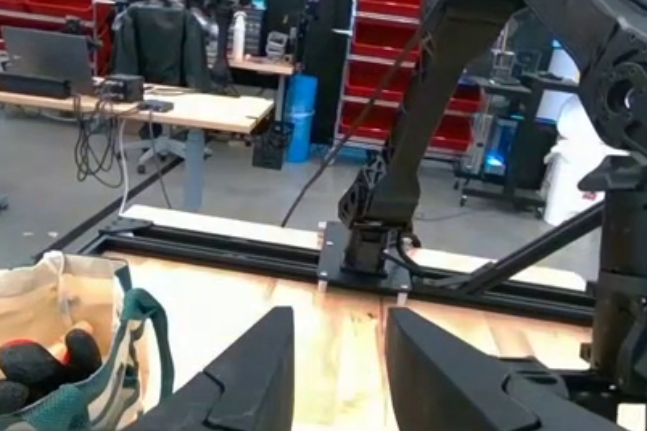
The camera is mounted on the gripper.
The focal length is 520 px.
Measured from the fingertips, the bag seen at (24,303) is 14 in away.
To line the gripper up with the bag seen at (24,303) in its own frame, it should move 8 in left and 5 in down.
